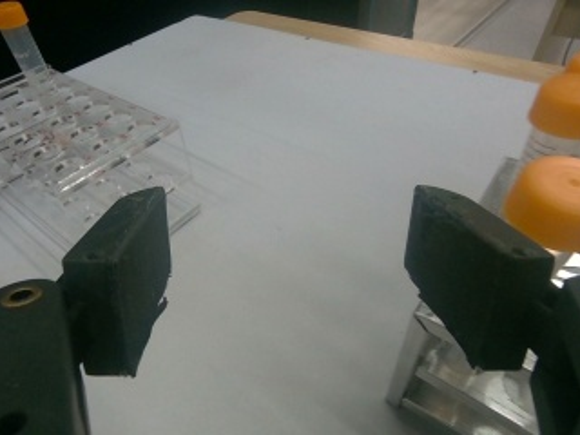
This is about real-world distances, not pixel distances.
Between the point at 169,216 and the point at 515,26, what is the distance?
2.688 meters

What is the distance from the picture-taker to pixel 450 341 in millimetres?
126

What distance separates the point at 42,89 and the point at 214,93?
169mm

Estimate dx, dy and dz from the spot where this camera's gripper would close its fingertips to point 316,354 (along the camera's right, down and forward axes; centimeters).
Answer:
(1.2, 6.1, 8.4)

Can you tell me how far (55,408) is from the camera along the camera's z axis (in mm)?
45

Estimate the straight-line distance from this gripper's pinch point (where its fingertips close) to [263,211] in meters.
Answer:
0.161

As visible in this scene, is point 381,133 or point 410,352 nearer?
point 410,352

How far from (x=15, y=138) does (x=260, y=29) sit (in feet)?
1.241

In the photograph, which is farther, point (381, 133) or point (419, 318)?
point (381, 133)

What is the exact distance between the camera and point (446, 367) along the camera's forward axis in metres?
0.145

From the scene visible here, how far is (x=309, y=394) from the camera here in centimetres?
18.3

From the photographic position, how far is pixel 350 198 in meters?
0.278

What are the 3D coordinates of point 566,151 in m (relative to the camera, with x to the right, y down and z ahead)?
(0.083, -0.020, 0.124)

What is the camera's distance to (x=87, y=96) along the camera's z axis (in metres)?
0.255

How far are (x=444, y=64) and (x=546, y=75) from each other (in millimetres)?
101

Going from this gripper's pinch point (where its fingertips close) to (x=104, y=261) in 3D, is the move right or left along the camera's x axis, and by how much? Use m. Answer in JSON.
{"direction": "left", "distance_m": 0.033}

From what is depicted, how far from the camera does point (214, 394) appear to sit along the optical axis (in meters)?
0.183

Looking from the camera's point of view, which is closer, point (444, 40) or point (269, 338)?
point (269, 338)

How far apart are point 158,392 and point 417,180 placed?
0.217 meters

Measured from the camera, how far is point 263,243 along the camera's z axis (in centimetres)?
25.0

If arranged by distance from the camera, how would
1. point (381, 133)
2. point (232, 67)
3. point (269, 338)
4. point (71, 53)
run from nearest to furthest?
point (269, 338), point (381, 133), point (232, 67), point (71, 53)

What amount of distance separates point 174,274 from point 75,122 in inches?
4.45

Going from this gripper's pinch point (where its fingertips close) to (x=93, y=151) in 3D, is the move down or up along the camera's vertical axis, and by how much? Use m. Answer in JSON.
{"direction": "up", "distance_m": 0.043}

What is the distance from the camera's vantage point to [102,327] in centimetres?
6.9

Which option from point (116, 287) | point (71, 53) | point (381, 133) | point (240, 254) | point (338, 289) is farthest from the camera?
point (71, 53)

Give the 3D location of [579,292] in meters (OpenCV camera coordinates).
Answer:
(0.046, 0.012, 0.066)

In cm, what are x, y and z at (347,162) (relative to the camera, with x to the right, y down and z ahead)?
(4.3, -4.3, 30.8)
